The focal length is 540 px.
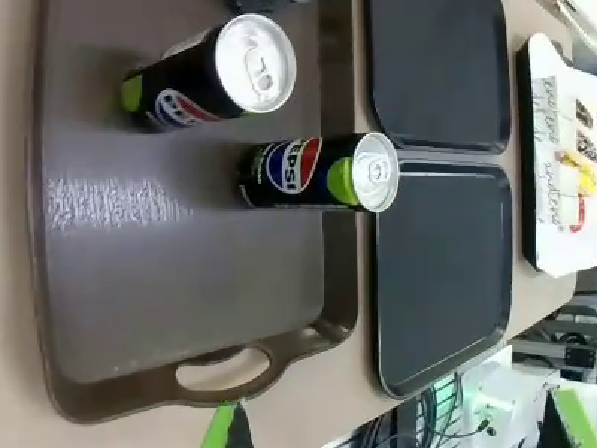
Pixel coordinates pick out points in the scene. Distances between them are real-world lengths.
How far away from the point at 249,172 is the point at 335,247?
12.6cm

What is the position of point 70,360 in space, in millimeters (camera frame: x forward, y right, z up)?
(321, -148, -86)

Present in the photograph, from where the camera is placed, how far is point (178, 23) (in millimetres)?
366

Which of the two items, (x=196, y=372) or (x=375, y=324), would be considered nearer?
(x=196, y=372)

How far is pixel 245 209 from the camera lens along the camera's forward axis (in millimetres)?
420

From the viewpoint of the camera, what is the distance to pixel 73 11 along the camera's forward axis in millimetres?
310

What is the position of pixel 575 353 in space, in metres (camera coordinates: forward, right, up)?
(2.482, 1.418, -0.666)

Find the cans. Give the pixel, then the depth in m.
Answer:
[215,76], 0.255 m

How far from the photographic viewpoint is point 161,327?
370 mm

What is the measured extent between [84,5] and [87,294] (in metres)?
0.186

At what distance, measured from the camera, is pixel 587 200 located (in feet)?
3.075

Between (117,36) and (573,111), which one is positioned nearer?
(117,36)

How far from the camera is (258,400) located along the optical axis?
435mm

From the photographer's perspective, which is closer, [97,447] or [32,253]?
[32,253]

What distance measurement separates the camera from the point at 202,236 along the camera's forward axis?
39.2 centimetres

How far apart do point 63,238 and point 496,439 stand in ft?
3.339

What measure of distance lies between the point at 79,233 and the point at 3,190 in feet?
0.189

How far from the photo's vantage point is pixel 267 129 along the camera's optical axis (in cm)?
43.0
